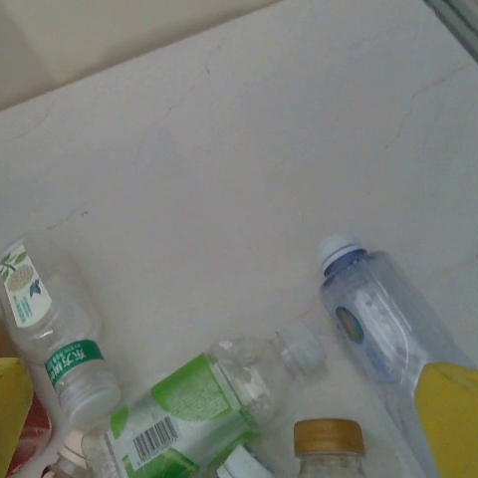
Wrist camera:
Should a rope on the gold cap at <329, 435> be pulled rightwards to centre it in the frame?
Answer: no
Which direction, right or left, would you tug the white cap at <337, 244> to get it nearer the middle of the image?
Answer: left
